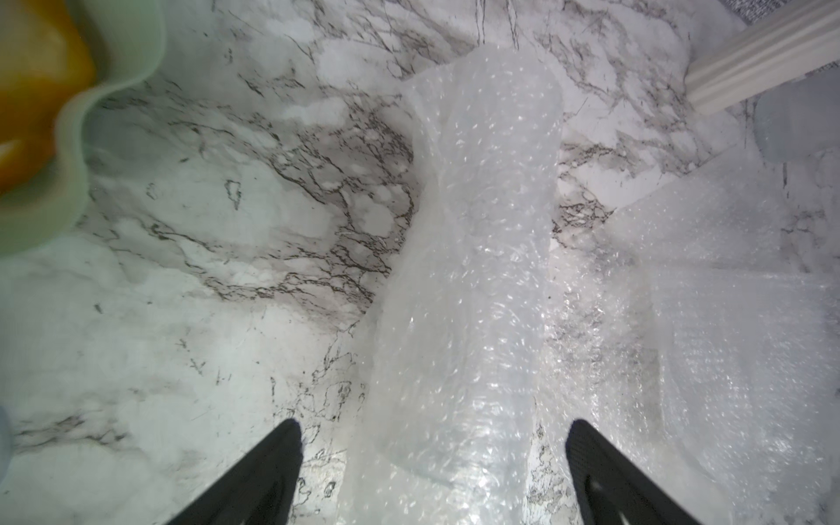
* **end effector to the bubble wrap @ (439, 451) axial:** 0.6 inches.
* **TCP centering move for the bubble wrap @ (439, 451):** Right by 0.2 inches, down by 1.3 inches.
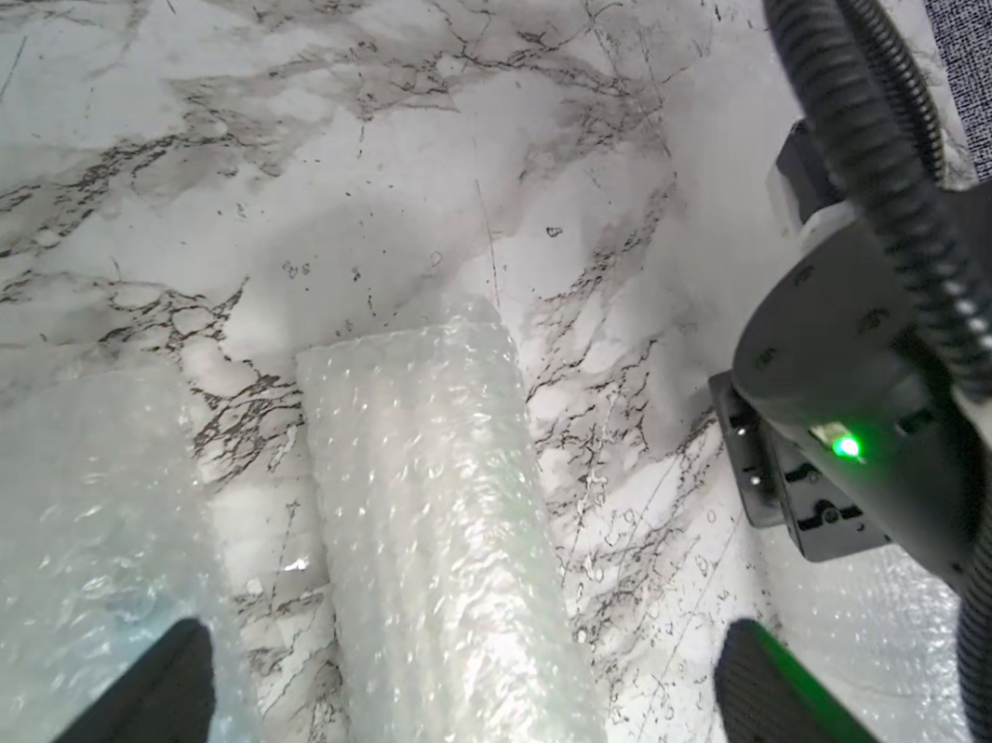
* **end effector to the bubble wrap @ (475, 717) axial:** 1.5 inches.
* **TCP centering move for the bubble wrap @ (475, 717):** Right by 0.2 inches, down by 3.1 inches.
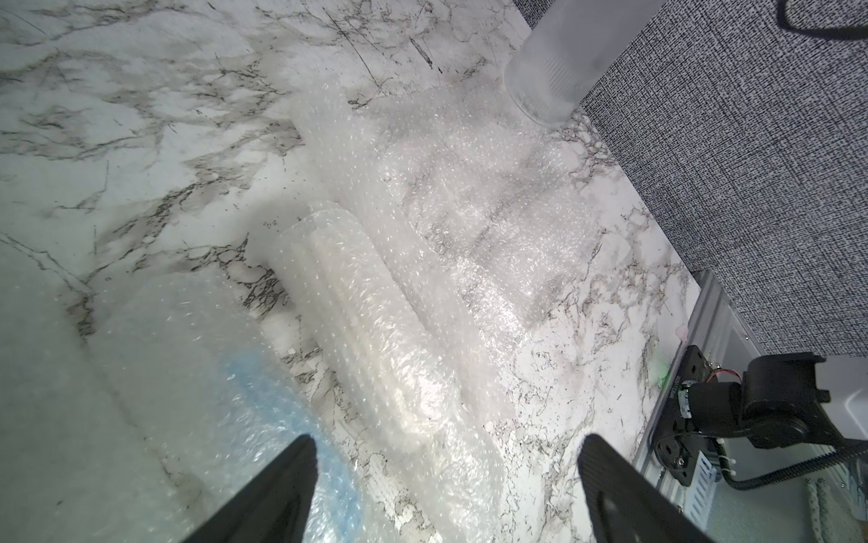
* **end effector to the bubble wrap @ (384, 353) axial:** 3.7 inches.
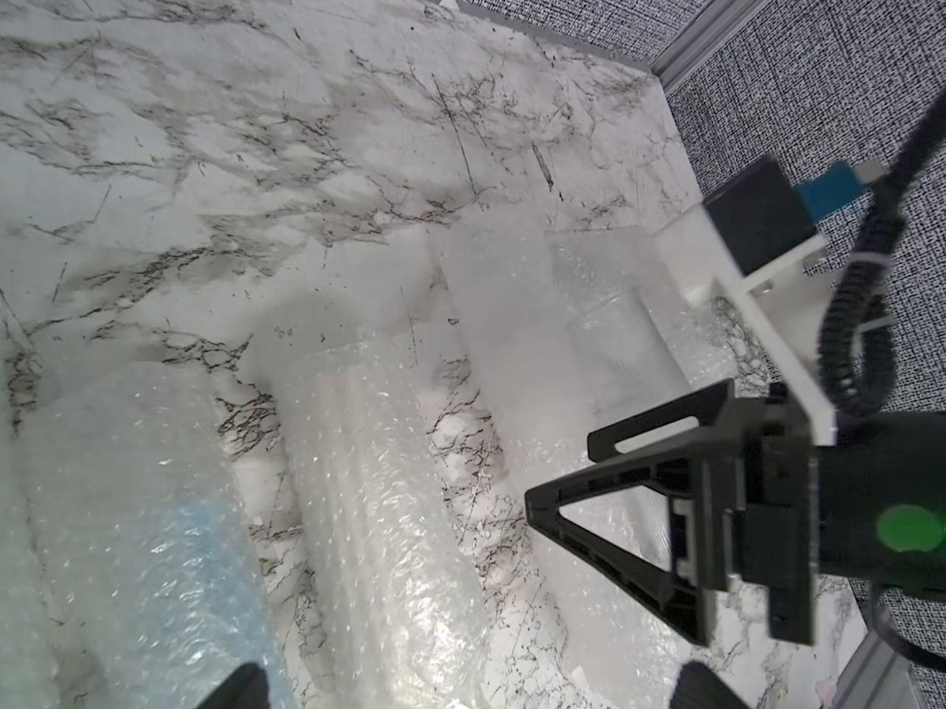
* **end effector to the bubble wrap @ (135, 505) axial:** 3.5 inches.
